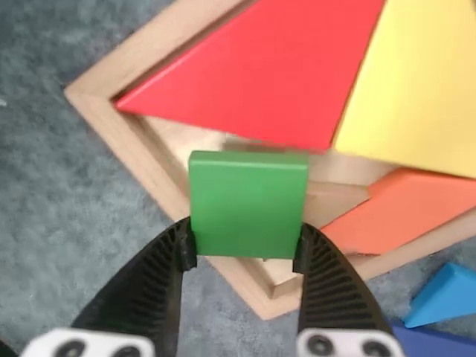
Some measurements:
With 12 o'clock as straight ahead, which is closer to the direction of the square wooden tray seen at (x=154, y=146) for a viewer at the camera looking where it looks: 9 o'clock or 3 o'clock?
9 o'clock
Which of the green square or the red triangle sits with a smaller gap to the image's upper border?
the red triangle
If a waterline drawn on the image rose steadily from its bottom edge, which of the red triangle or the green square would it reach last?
the red triangle
